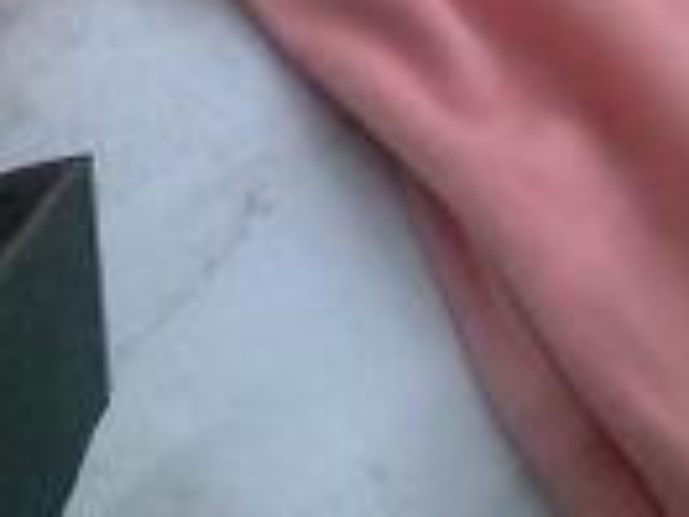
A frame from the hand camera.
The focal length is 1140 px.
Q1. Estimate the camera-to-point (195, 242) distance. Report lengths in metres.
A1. Around 0.127 meters

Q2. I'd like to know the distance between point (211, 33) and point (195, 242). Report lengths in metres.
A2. Around 0.029 meters

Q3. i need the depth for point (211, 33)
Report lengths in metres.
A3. Around 0.140 meters

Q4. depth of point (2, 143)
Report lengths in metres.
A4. Around 0.126 meters

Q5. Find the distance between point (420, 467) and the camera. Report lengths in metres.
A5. Around 0.122 meters

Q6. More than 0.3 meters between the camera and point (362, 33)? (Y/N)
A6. N

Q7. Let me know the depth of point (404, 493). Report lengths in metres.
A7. Around 0.121 meters

